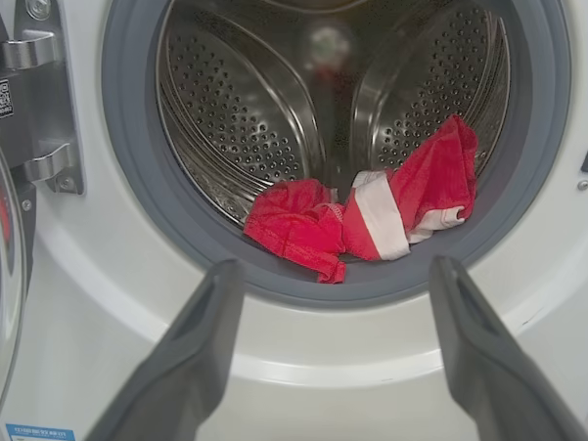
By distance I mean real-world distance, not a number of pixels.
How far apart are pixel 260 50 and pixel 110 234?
1.321 feet

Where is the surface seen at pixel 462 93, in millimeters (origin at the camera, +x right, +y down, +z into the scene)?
(244, -184, 676)

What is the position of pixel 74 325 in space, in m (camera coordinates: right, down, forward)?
(-0.192, 0.093, 0.433)

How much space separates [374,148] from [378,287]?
344 mm

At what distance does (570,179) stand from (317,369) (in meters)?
0.290

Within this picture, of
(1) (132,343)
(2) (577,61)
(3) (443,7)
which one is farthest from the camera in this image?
(3) (443,7)

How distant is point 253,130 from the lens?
2.485 ft

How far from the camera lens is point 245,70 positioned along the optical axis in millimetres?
719

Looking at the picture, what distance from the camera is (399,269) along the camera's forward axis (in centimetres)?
43.1

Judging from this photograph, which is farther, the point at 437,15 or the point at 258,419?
the point at 437,15

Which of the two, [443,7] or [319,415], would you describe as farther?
[443,7]

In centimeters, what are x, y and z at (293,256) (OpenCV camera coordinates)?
(0.0, 3.5, 44.9)

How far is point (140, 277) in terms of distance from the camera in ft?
1.412

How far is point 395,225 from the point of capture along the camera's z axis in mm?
458

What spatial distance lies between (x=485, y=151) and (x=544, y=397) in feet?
1.294

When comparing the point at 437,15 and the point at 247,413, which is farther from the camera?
the point at 437,15

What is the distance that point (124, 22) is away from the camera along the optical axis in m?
0.331

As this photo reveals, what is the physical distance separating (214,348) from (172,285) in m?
0.362

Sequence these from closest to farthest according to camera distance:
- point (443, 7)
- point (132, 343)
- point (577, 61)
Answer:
1. point (577, 61)
2. point (132, 343)
3. point (443, 7)

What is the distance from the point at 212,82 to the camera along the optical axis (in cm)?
73.1

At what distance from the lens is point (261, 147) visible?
2.509 ft

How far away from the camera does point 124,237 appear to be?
16.24 inches

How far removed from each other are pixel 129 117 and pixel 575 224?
37.3 centimetres
